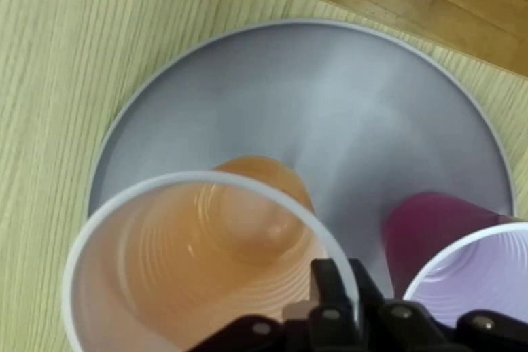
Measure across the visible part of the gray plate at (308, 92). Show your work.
Real size ≈ 23.8 cm
Opposite edges: (134, 95), (512, 198)
Size in the image = √((512 - 134)² + (198 - 95)²) = 392 px
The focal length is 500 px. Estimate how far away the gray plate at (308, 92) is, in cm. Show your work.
Distance from the camera = focal length × real size / size in the image = 500 × 23.8 / 392 = 30.4 cm
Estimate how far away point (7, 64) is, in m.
0.302
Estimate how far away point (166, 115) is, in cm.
30.2
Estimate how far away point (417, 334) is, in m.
0.116
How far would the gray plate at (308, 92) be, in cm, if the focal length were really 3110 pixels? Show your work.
Distance from the camera = focal length × real size / size in the image = 3110 × 23.8 / 392 = 188.8 cm
